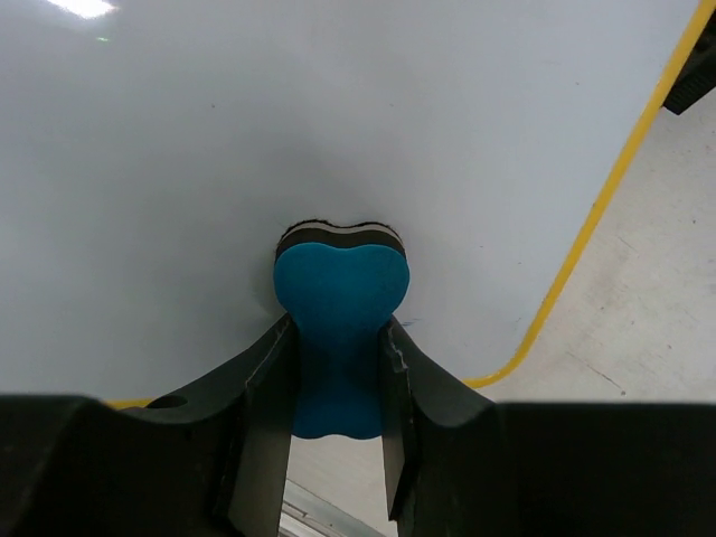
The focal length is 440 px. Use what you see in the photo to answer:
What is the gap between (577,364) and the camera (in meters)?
0.241

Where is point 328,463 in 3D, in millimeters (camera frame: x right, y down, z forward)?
(-18, 111, 257)

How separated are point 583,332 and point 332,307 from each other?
0.174 m

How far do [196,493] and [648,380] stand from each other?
263mm

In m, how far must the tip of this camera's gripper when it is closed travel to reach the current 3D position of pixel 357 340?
0.024

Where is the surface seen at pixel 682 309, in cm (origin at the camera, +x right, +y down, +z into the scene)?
(17.5, 1.8, 23.4)

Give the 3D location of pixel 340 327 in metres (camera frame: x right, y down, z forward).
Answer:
(-0.005, 0.015, 0.125)

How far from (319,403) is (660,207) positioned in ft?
0.664

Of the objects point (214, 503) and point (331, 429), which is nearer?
point (214, 503)

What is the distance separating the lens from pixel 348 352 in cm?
12.9

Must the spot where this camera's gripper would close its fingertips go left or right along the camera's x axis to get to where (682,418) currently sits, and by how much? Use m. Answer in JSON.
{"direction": "right", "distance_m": 0.032}

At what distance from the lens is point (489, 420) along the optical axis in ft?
0.112

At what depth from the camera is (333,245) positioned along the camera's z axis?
0.120m

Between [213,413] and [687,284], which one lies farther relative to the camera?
[687,284]

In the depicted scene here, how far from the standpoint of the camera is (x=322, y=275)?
121mm

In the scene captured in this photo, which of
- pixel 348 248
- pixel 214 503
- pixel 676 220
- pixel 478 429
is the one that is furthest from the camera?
pixel 676 220

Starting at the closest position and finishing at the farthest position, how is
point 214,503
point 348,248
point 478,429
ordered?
1. point 478,429
2. point 214,503
3. point 348,248

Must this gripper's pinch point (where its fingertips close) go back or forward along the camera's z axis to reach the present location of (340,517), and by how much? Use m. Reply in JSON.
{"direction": "forward", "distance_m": 0.117}

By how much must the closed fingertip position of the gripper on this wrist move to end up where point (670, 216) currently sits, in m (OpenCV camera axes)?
(0.167, -0.047, 0.074)

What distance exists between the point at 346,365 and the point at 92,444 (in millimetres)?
97

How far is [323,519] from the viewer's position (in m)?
0.268

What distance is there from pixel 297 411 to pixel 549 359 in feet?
0.534

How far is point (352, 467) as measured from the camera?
0.257m

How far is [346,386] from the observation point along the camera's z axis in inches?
5.27

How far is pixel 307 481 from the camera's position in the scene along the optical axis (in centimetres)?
26.0

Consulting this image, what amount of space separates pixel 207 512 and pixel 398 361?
52 mm
